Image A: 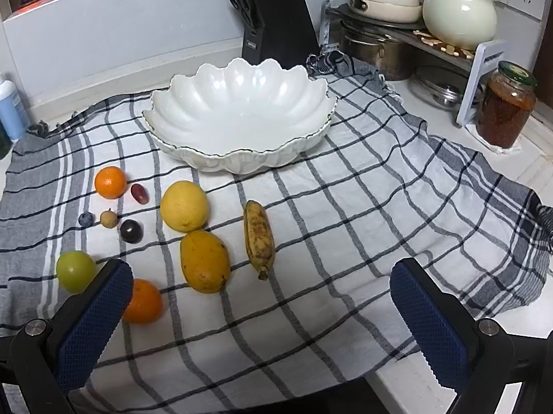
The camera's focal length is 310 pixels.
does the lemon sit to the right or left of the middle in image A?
Left
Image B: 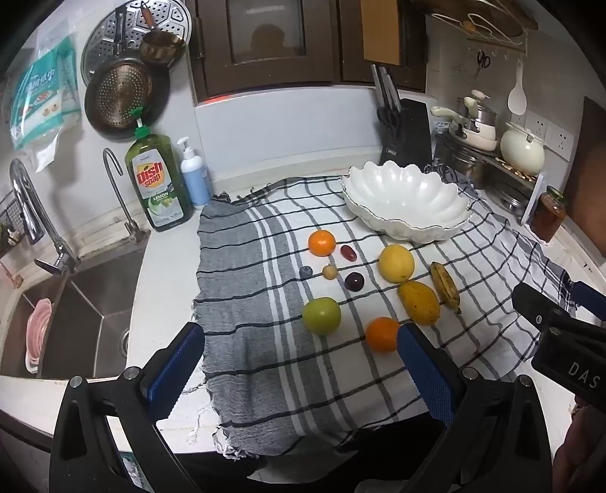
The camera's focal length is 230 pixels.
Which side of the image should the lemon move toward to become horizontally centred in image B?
Left
